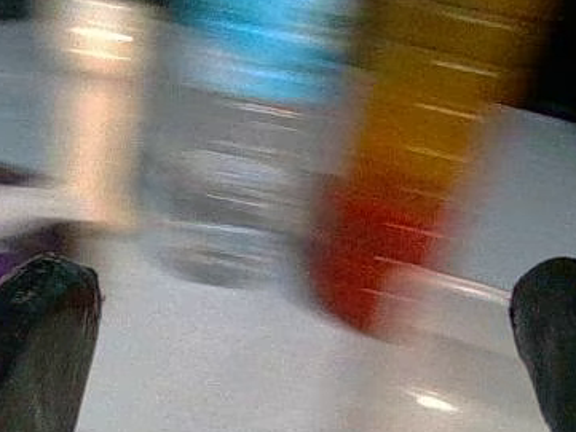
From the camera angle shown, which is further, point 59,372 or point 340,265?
point 340,265

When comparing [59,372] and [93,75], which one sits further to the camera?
[93,75]

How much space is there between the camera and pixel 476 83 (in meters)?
0.236

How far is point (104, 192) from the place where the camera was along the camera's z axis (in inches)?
11.28

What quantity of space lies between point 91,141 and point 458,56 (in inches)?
5.93

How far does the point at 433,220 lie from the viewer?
26.7 centimetres

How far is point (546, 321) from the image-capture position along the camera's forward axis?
9.3 cm

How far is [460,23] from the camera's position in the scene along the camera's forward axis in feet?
0.743

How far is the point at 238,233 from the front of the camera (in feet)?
0.967

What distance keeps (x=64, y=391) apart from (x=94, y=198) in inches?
8.39

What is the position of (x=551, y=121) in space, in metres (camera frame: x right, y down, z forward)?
(0.336, -0.119, 0.853)

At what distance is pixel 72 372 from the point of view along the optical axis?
0.087 meters

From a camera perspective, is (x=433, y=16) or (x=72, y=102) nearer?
(x=433, y=16)

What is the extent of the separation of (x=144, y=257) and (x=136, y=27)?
0.110m

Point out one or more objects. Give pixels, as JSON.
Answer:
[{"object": "blue label", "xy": [243, 77]}]

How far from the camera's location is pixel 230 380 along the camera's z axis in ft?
0.823

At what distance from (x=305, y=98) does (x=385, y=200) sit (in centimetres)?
5.2

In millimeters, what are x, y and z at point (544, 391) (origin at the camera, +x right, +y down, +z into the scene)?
(37, 25, 93)
